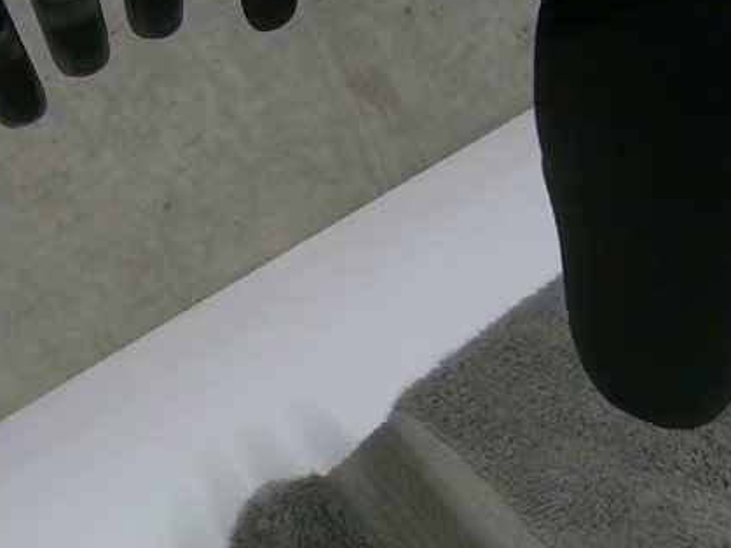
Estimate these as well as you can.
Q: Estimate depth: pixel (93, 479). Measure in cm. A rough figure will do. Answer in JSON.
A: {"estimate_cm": 42}
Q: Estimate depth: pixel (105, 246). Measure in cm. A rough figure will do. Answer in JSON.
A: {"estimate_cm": 63}
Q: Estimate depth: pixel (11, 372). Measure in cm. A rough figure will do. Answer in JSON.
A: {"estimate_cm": 62}
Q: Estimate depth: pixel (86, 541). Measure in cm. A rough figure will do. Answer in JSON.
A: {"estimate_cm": 35}
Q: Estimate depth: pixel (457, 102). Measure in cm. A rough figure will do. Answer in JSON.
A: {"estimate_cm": 74}
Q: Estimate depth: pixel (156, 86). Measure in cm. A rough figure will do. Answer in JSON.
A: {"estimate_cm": 63}
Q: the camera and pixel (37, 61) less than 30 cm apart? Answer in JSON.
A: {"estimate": false}
